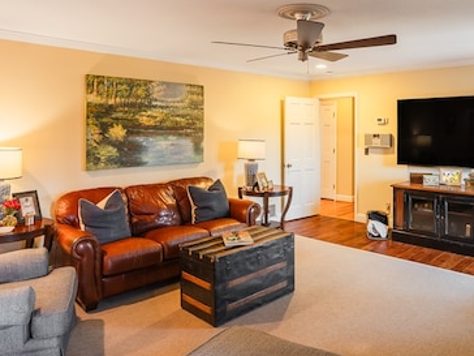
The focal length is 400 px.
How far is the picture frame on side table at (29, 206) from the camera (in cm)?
381.7
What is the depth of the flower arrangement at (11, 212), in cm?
351.2
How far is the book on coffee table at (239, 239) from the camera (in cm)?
337.9
